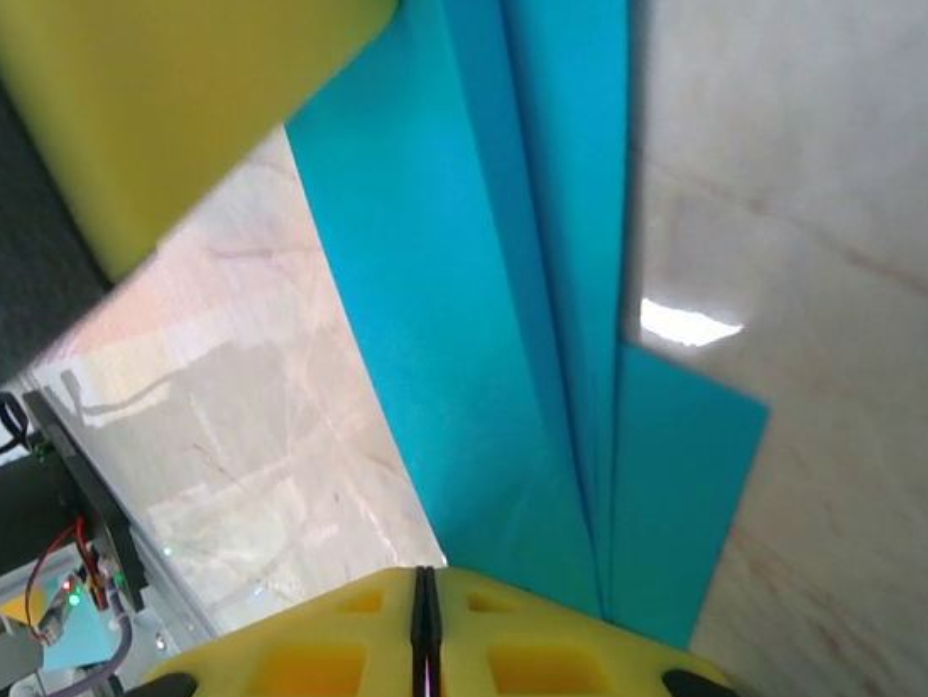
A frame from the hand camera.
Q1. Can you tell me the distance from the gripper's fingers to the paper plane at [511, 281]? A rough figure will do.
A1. 0.05 meters

